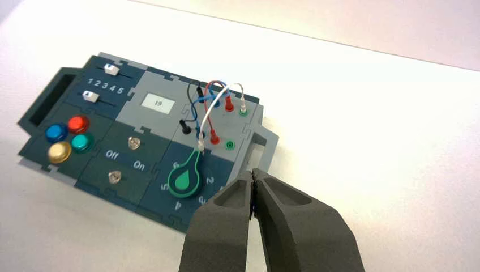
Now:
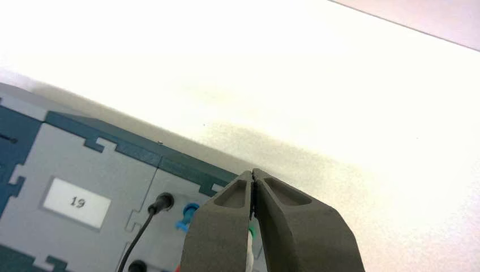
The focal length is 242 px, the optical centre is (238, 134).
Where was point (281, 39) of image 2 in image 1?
[263, 49]
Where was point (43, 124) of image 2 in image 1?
[145, 71]
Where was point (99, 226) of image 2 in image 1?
[168, 113]
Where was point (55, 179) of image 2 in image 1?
[148, 93]
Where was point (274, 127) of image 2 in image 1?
[261, 90]
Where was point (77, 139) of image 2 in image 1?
[161, 76]
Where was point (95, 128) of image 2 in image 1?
[170, 71]
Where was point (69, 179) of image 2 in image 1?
[155, 93]
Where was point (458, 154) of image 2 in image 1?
[375, 100]
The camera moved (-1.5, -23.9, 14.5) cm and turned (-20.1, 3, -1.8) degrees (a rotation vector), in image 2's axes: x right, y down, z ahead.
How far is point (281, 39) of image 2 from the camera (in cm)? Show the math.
In image 1: (263, 49)
Lens distortion: small
With the camera's turn undone = (263, 49) rotated by (20.1, -3, 1.8) degrees = (259, -63)
Shift in y = -63 - 39 = -102 px
Pixels from centre = -63 - 134 = -197 px
Depth = (focal length * move down - pixels from centre * move ahead) / shift = (242 * (-23.9) - (-197) * 14.5) / (-102) = (-5783.8 - (-2856.5)) / (-102) = -2927.3 / (-102) = 28.7 cm
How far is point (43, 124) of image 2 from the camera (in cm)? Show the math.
In image 1: (145, 71)
Lens distortion: small
With the camera's turn undone = (145, 71) rotated by (20.1, -3, 1.8) degrees = (115, -41)
Shift in y = -41 - 124 = -165 px
Pixels from centre = -41 - 134 = -175 px
Depth = (focal length * move down - pixels from centre * move ahead) / shift = (242 * (-23.9) - (-175) * 14.5) / (-165) = (-5783.8 - (-2537.5)) / (-165) = -3246.3 / (-165) = 19.7 cm
